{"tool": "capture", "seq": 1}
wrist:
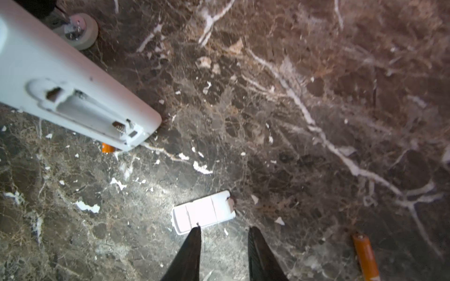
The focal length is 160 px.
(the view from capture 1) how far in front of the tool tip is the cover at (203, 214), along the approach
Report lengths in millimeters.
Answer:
Roughly 46 millimetres.
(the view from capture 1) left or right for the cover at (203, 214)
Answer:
Left.
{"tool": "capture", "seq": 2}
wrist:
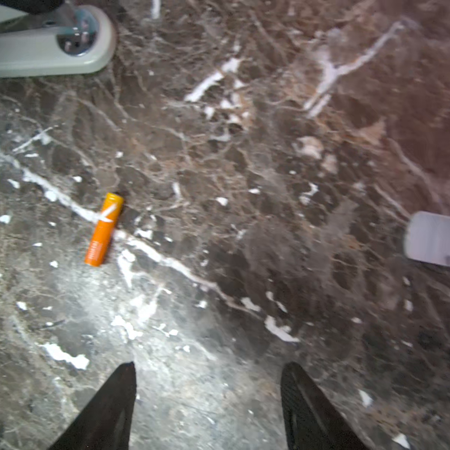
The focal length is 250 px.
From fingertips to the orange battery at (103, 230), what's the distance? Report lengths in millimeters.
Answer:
Roughly 98 millimetres.
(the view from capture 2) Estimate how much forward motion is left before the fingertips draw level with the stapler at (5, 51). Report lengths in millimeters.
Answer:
Roughly 132 millimetres.
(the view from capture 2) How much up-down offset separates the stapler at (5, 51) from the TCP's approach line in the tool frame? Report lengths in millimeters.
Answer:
112 millimetres up.
